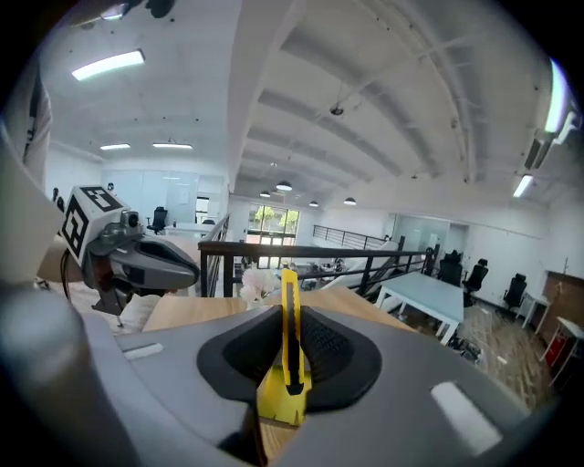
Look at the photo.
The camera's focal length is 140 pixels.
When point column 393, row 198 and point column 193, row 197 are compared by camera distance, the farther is point column 393, row 198.
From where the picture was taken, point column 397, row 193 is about 464 centimetres away.
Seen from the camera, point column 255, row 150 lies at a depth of 441 centimetres.
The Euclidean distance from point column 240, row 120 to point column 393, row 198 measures 597 centimetres.
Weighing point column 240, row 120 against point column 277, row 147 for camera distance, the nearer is point column 240, row 120.
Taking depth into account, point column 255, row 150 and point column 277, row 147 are 92 centimetres apart.
